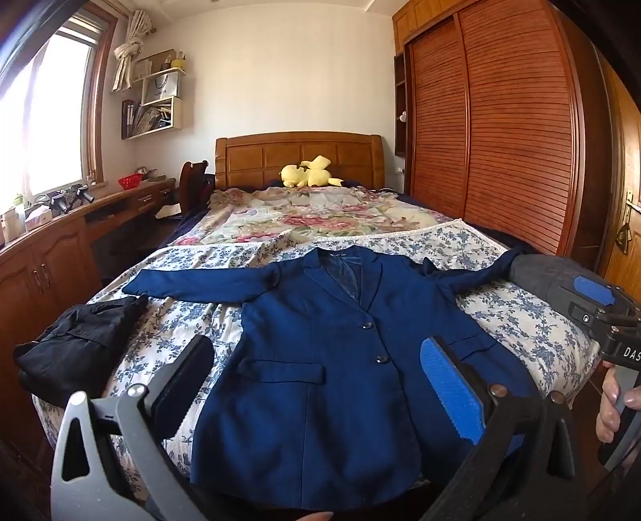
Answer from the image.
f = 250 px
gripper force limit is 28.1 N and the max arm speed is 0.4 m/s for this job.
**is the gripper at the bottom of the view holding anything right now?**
no, its jaws are open and not gripping anything.

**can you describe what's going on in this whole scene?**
it's a bedroom with a navy jacket spread out on a bed covered in floral sheets, with a dark folded garment off to the left and a yellow plush toy near the headboard. there's a window and wooden cabinets on the left, and a big wardrobe with slatted doors on the right. black gripper jaws with blue pads reach in from the bottom, and someone's hand shows at the right edge.

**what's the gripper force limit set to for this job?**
the gripper force limit is 28.1 N.

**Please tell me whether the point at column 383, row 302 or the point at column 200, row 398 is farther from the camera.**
The point at column 383, row 302.

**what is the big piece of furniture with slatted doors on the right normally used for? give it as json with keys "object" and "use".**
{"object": "wardrobe", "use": "storing clothes and other belongings"}

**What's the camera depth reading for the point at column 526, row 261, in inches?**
19.8in.

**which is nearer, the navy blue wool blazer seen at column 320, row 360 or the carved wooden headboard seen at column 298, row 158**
The navy blue wool blazer.

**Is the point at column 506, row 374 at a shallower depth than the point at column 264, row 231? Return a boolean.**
True

